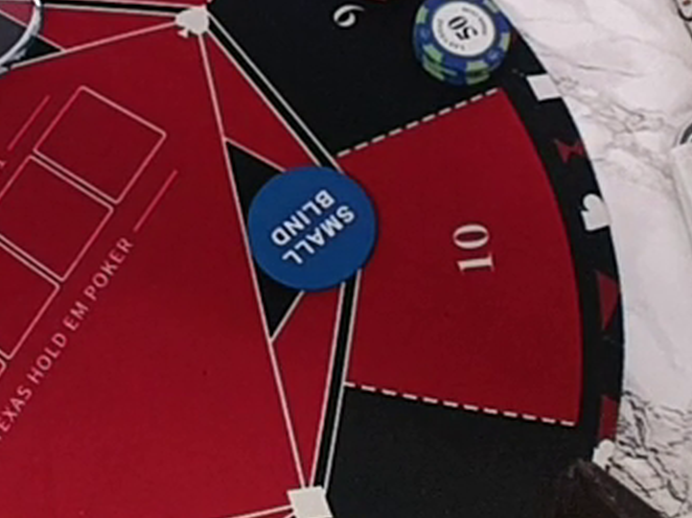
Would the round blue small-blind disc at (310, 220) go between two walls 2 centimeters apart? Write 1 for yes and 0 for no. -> 0
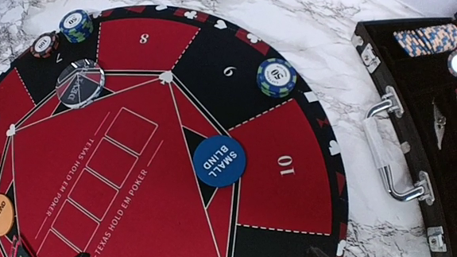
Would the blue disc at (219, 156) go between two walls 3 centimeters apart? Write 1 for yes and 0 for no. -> 0
